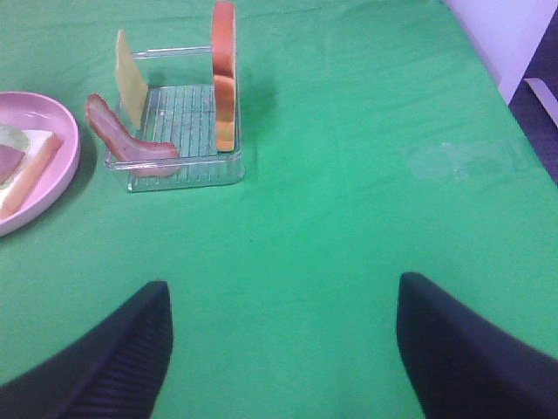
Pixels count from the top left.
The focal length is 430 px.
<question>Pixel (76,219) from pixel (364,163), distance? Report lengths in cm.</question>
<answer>30.3 centimetres</answer>
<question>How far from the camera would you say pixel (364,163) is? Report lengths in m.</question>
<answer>0.473 metres</answer>
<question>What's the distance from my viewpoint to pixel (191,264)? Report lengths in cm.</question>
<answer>40.2 centimetres</answer>
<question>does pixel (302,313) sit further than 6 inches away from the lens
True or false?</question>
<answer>true</answer>
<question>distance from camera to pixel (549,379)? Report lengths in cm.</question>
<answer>6.9 centimetres</answer>
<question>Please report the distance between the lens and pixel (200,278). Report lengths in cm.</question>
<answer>39.2 centimetres</answer>
